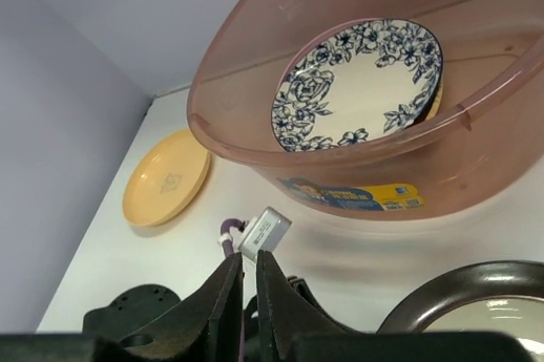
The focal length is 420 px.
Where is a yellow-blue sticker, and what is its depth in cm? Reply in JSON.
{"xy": [392, 196], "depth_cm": 36.5}
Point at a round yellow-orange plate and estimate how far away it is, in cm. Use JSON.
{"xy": [170, 175], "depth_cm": 72.6}
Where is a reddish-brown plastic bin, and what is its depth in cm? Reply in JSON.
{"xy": [506, 13], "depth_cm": 47.4}
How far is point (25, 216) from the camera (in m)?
0.787
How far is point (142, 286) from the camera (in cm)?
26.8
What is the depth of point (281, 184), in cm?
43.5
